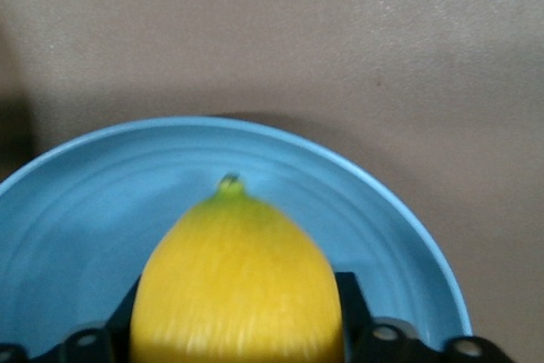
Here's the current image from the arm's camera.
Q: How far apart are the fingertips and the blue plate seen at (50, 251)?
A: 7.4 cm
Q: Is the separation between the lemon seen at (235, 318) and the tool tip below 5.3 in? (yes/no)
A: yes
